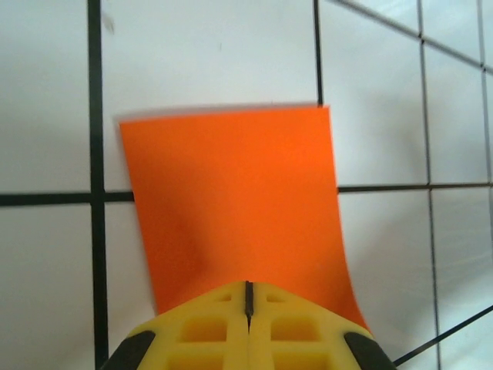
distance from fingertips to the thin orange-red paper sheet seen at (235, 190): 1.7 in
